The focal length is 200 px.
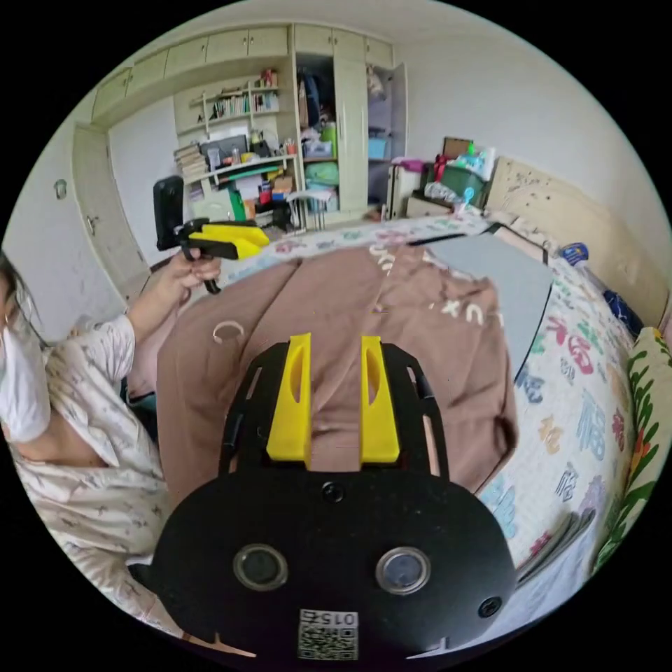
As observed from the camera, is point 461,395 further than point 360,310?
No

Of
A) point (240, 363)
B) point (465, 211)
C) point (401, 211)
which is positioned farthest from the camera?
point (401, 211)

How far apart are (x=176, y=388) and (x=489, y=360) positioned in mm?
728

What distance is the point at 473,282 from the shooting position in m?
0.59

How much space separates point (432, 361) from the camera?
15.15 inches

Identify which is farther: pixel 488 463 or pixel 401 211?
pixel 401 211

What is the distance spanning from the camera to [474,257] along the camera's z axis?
791 mm

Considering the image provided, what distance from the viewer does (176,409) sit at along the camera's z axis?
0.33 meters

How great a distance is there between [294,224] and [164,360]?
2.85 m

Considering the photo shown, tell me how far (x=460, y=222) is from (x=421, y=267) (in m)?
1.28

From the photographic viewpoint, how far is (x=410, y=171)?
80.86 inches

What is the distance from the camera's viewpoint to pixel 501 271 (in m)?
0.70

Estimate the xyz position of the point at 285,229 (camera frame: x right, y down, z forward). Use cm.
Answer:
(-81.9, -179.1, 279.7)

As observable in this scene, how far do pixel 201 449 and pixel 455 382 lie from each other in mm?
502

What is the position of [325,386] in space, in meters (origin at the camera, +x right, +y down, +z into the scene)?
(-0.022, 0.083, 0.368)

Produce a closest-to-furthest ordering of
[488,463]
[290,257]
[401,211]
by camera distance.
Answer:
1. [488,463]
2. [290,257]
3. [401,211]

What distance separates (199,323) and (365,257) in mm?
615

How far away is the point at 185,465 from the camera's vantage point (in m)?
0.26

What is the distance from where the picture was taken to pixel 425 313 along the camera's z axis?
1.598 ft

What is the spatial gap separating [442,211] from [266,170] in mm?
2458

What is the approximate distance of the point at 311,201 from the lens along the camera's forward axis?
275.5 cm

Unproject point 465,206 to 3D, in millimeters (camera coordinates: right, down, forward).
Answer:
(1431, -1510, 1620)

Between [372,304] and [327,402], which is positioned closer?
[327,402]
